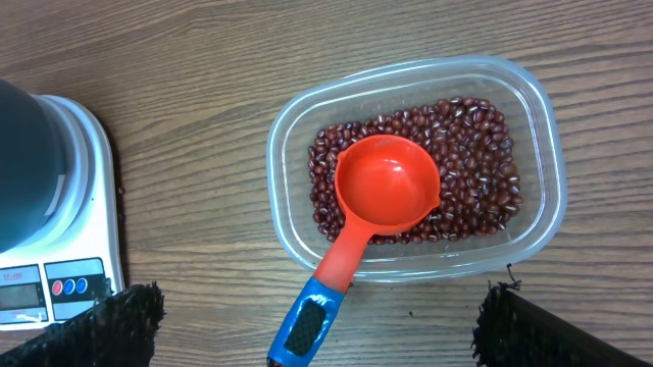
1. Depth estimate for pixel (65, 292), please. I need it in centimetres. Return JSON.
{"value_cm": 30.3}
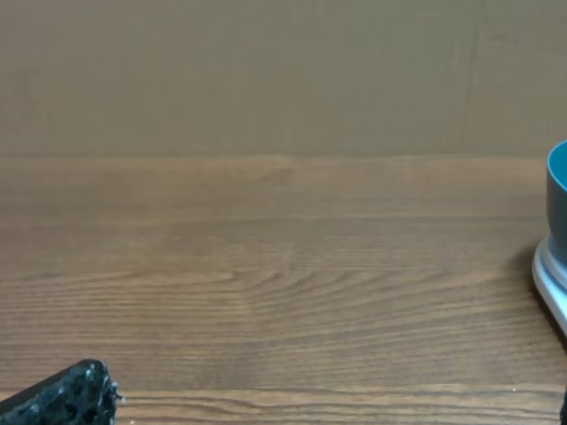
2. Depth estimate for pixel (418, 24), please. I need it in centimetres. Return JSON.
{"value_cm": 53.4}
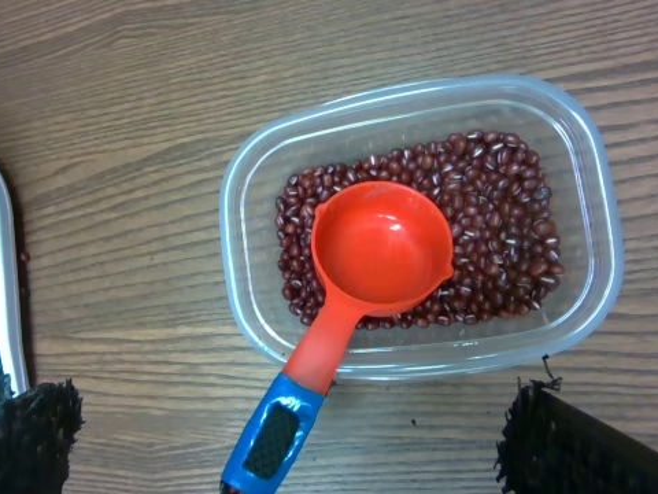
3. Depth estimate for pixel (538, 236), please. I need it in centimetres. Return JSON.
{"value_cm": 20.4}
